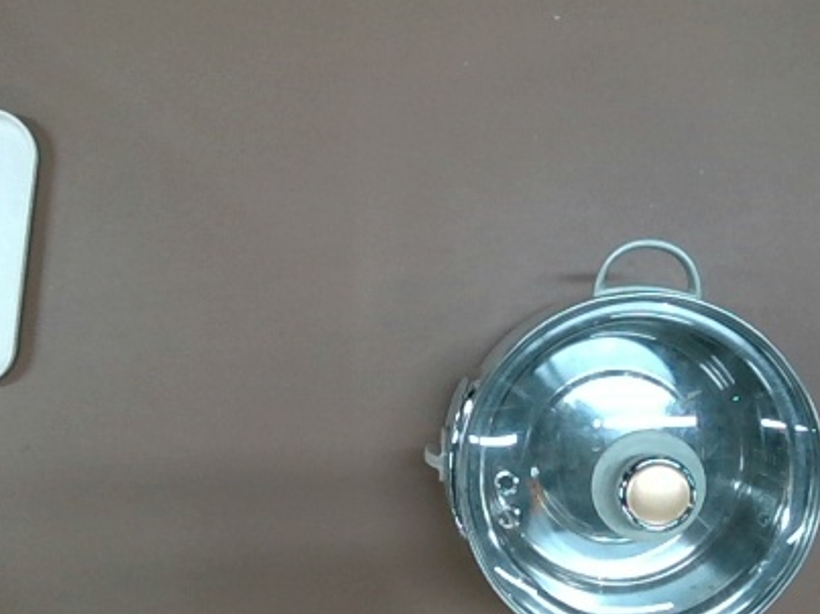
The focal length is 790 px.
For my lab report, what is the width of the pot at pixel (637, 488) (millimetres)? 246 mm
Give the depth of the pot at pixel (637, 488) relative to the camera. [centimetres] 46.6 cm
